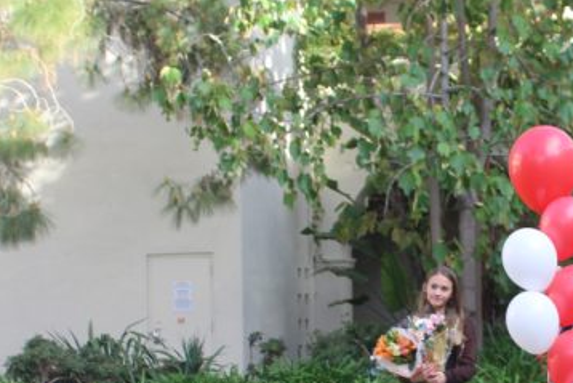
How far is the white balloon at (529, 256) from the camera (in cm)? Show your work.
Edges: (529, 227), (529, 291)
Physical size ≈ 33.9 cm
Apparent size = 291 − 227 = 64 px
Focal length ≈ 1410 px
Distance from the camera = focal length × physical size / apparent size = 1410 × 33.9 / 64 = 746.9 cm
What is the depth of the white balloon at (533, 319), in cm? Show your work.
Edges: (533, 291), (533, 355)
Physical size ≈ 33.7 cm
Apparent size = 355 − 291 = 64 px
Distance from the camera = focal length × physical size / apparent size = 1410 × 33.7 / 64 = 742.5 cm
